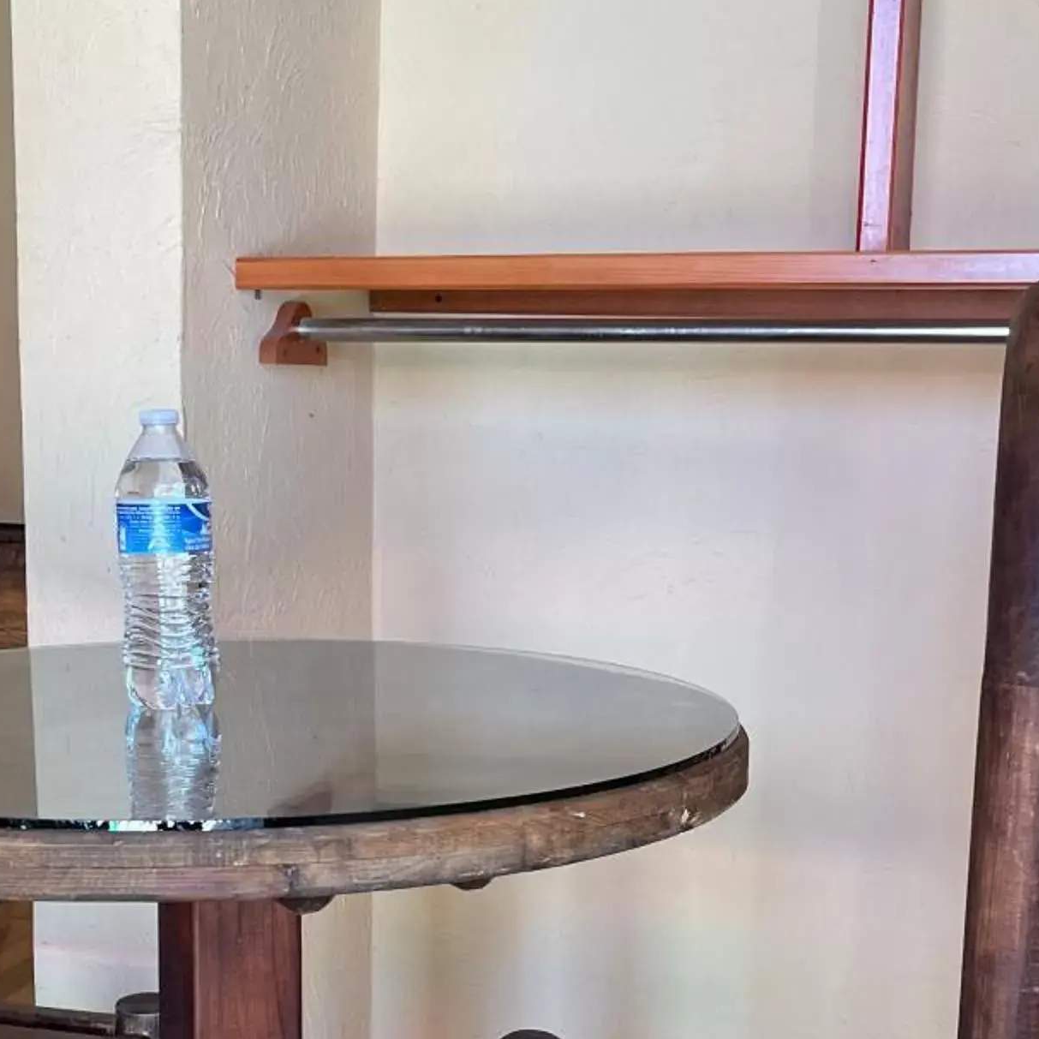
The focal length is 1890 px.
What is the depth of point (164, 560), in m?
1.49
